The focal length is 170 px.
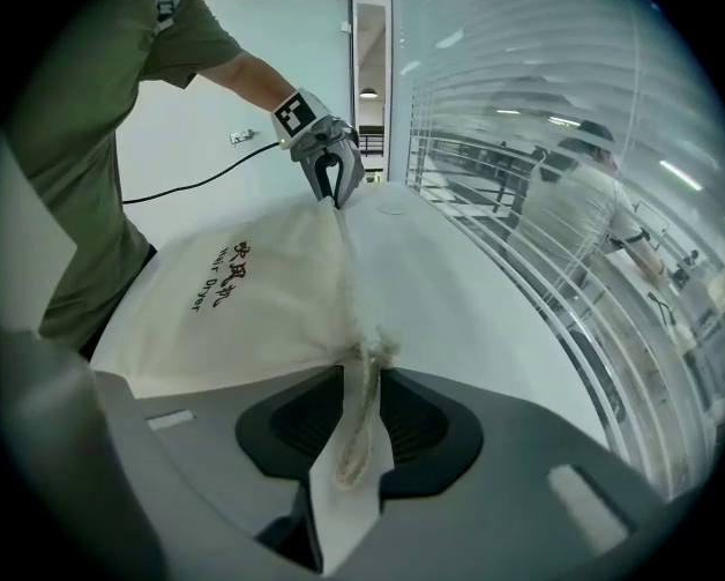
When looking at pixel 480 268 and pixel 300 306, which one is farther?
pixel 480 268

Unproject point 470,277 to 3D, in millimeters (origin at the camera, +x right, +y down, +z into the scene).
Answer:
(120, -14, 176)

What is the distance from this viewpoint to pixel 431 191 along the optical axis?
31.8 cm

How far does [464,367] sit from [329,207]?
0.915ft

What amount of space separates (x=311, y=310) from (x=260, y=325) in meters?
0.047

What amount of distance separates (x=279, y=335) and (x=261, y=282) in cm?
7.4

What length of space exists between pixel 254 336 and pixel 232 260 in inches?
5.61

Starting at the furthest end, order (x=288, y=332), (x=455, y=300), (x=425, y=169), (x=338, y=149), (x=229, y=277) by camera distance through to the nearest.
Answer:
(x=425, y=169)
(x=338, y=149)
(x=229, y=277)
(x=455, y=300)
(x=288, y=332)

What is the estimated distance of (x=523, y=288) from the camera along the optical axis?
16.2 centimetres

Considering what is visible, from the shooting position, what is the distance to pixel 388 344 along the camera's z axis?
12.8cm

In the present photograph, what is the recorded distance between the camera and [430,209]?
29.5cm

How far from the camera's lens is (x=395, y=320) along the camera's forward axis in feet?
0.475

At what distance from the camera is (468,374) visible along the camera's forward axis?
11.1 centimetres

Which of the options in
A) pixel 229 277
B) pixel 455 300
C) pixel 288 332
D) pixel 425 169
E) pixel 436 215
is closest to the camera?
pixel 288 332

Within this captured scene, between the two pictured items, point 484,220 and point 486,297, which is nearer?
point 486,297

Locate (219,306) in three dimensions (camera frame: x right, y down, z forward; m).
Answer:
(-0.148, 0.018, 0.152)

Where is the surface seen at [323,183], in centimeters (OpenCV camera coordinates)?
(-6.7, -18.3, 26.5)

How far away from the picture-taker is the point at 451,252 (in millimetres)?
206

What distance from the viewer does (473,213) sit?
22.6 centimetres

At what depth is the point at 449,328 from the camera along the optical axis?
0.137 meters

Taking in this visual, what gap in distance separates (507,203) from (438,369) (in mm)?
219

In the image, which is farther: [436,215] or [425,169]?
[425,169]

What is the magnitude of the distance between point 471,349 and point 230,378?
198 mm
